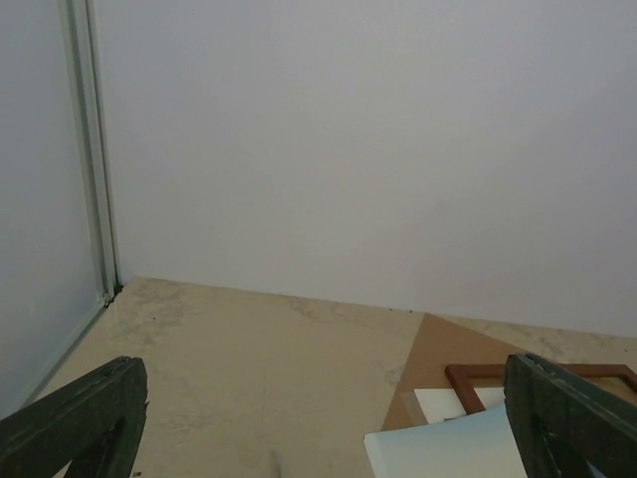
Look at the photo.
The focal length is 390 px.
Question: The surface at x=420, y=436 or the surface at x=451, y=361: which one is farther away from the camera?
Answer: The surface at x=451, y=361

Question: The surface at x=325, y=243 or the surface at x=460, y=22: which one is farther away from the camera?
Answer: The surface at x=325, y=243

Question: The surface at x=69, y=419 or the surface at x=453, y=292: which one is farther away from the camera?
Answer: The surface at x=453, y=292

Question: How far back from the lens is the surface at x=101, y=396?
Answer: 8 centimetres

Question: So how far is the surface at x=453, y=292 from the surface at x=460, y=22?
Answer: 44 centimetres

